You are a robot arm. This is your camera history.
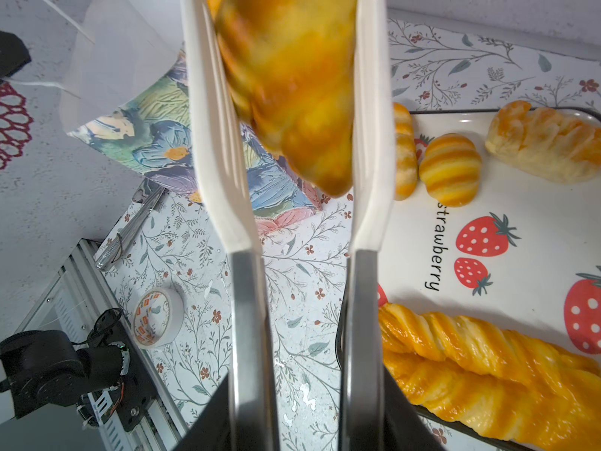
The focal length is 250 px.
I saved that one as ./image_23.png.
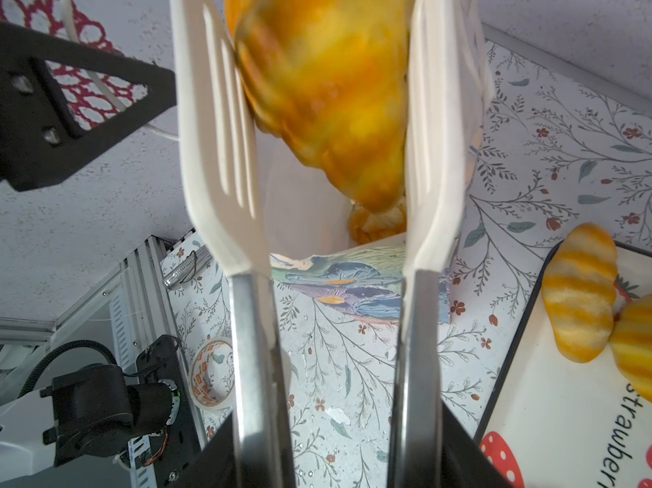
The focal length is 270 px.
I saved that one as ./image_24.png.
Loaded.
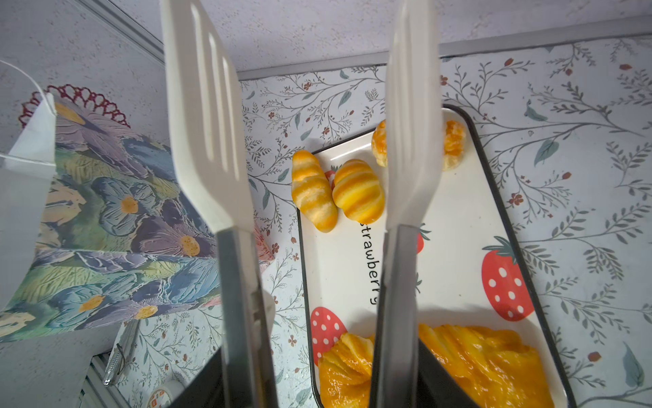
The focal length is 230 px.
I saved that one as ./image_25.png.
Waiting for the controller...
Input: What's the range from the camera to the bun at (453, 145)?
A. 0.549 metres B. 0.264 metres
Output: B. 0.264 metres
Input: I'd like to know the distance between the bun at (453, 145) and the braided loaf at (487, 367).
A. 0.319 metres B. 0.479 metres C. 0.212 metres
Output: C. 0.212 metres
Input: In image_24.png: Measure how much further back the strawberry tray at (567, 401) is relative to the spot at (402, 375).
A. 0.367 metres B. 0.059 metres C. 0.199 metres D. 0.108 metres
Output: C. 0.199 metres
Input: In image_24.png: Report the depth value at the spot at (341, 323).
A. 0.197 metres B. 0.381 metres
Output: B. 0.381 metres
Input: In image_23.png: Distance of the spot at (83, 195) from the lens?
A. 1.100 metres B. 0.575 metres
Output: B. 0.575 metres
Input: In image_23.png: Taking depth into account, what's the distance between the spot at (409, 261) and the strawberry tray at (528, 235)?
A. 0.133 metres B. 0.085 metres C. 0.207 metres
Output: A. 0.133 metres
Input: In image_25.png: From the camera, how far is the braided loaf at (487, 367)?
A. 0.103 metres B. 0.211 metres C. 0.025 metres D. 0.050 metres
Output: B. 0.211 metres
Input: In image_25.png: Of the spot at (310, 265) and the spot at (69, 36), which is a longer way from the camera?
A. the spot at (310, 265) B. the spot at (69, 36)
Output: B. the spot at (69, 36)
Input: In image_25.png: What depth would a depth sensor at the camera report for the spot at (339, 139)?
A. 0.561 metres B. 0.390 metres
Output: B. 0.390 metres
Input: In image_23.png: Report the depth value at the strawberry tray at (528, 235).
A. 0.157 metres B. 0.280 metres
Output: B. 0.280 metres
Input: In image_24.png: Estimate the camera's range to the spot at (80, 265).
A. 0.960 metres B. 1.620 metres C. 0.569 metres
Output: C. 0.569 metres
